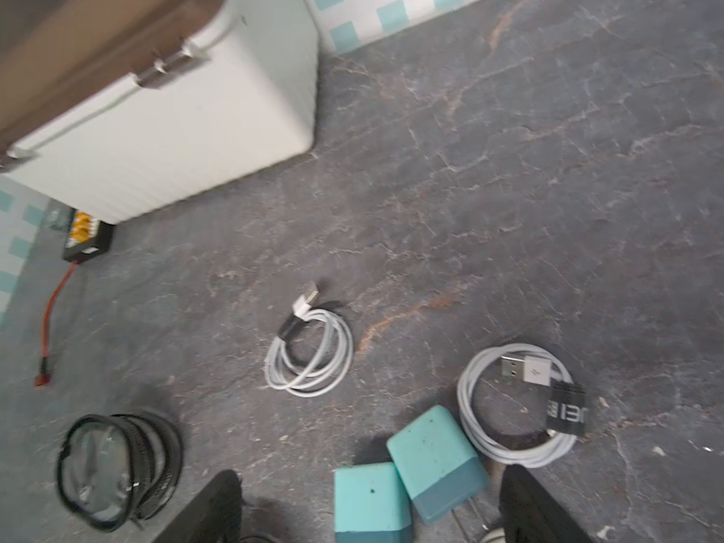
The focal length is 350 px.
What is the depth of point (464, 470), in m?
0.187
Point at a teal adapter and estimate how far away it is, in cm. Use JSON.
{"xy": [435, 458], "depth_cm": 19.5}
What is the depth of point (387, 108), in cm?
33.1
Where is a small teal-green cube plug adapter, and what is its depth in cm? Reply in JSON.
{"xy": [372, 515], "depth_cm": 20.0}
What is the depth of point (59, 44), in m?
0.257
